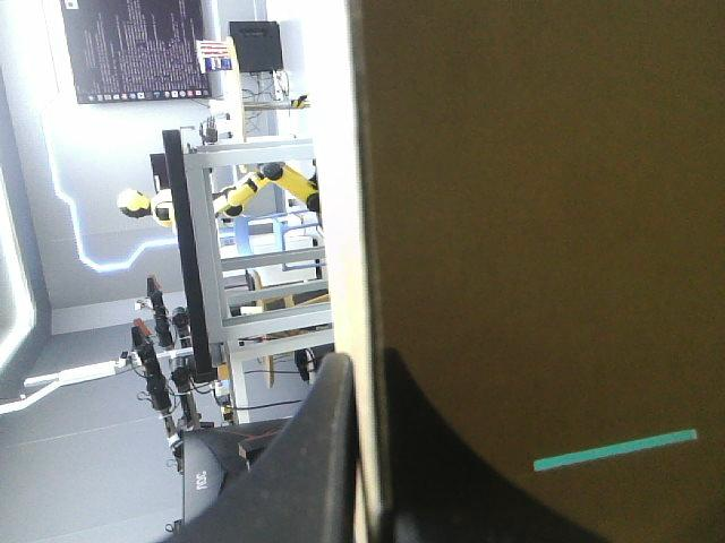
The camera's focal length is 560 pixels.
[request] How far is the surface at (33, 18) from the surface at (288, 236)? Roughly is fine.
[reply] 3.0 m.
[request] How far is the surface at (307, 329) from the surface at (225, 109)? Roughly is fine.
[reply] 4.0 m.
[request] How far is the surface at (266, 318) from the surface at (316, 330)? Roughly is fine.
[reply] 0.2 m.
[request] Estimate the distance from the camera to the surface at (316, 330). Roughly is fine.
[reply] 2.0 m.
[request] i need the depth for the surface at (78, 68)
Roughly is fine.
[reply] 5.3 m.
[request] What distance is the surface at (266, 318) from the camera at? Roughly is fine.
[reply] 1.9 m.
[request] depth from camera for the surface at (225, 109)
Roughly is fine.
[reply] 5.5 m.
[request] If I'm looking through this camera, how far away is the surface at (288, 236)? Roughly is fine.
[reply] 5.2 m.
